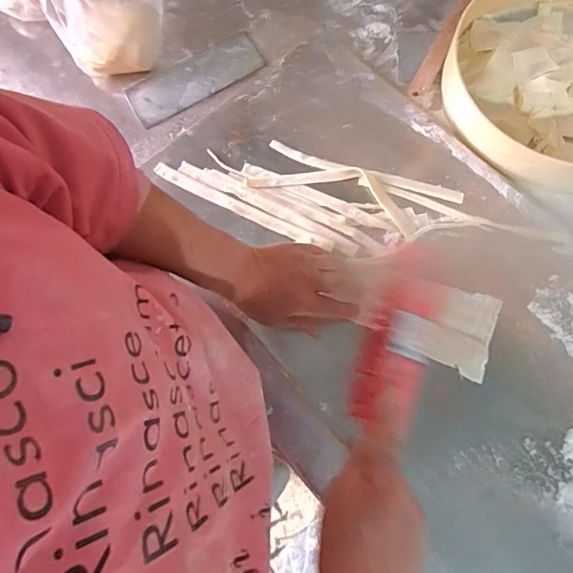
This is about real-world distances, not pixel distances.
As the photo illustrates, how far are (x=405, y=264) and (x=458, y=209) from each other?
9.7 cm

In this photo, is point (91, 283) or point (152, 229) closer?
point (91, 283)

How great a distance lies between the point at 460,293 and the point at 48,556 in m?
0.43

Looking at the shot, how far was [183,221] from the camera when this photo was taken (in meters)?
0.42

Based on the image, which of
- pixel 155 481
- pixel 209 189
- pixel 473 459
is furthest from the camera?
pixel 209 189

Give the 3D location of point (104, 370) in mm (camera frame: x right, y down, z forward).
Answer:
(-85, 35, 234)

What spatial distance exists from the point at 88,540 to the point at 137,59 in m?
0.58

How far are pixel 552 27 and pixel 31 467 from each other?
739 millimetres

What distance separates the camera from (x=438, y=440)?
50.6cm

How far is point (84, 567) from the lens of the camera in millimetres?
211

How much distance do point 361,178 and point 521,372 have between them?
0.28 m

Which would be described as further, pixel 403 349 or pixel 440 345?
pixel 440 345

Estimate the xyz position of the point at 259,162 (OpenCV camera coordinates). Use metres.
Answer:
(-0.034, -0.164, 0.568)

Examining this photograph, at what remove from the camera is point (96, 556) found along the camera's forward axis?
0.709ft

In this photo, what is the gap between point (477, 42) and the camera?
0.57 m

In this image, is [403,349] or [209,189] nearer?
[403,349]

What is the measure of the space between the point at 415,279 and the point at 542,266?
146 mm

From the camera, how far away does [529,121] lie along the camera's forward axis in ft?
1.79

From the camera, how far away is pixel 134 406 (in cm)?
24.3

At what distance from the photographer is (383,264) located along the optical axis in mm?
530

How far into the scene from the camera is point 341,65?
582 millimetres

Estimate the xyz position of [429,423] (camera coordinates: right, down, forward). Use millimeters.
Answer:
(151, 132, 508)

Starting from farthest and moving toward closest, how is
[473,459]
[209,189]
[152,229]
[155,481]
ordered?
[209,189], [473,459], [152,229], [155,481]
